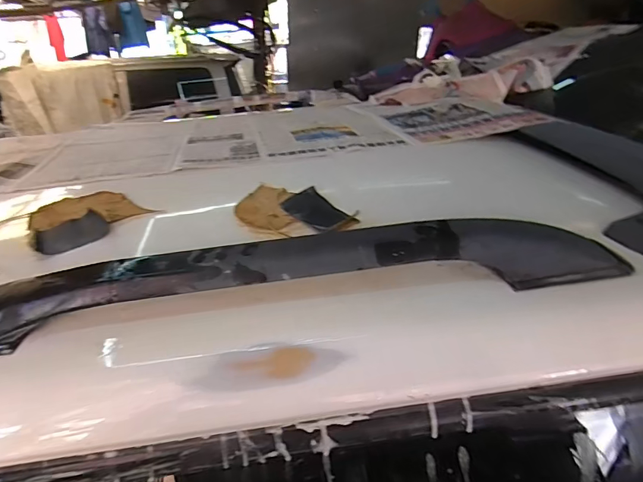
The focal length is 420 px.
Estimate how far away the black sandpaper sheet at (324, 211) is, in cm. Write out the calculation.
Endpoints: (281, 203), (358, 220)
True size ≈ 11.6 cm
Size in pixels = √((358 - 281)² + (220 - 203)²) = 79 px
Distance from the camera = focal length · true size / size in pixels = 420 · 11.6 / 79 = 61.7 cm
